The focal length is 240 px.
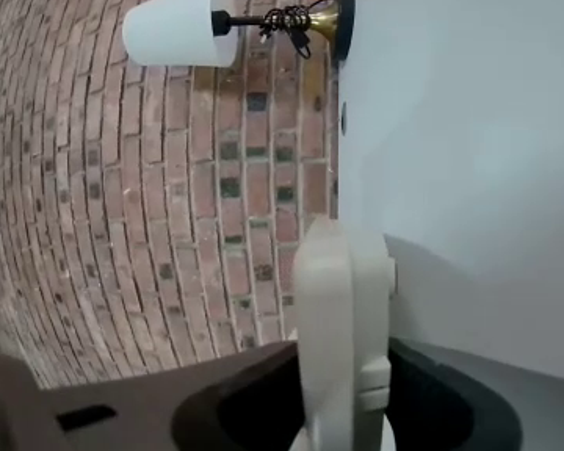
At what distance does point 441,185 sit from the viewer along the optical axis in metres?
0.115

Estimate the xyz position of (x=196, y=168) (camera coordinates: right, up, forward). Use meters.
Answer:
(-0.181, 0.118, 0.501)

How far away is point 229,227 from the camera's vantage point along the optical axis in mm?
518

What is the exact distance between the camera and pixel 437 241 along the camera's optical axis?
12.1 centimetres

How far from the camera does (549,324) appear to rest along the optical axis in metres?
0.044

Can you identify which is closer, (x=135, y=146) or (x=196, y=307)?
(x=135, y=146)

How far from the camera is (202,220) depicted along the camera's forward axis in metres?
0.519

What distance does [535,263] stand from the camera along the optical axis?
0.173 feet

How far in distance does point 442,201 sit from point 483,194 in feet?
0.110

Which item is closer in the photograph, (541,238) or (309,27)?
(541,238)

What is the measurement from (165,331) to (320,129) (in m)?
0.610

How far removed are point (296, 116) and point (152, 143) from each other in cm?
31.5

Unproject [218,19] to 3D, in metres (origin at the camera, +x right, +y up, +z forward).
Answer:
(-0.122, 0.328, 0.323)

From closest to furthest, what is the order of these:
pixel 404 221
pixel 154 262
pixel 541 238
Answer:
pixel 541 238
pixel 404 221
pixel 154 262

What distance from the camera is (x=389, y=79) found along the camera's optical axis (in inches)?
7.12

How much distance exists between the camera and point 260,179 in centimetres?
49.4

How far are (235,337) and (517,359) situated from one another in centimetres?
59.5

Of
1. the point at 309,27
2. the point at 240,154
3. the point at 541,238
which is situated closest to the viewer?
the point at 541,238

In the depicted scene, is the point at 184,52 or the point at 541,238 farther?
the point at 184,52

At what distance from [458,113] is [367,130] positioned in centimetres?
17.1

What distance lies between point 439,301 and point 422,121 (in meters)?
0.120

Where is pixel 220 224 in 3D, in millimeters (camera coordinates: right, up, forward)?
(-132, 2, 518)

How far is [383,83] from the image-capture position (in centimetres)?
19.7
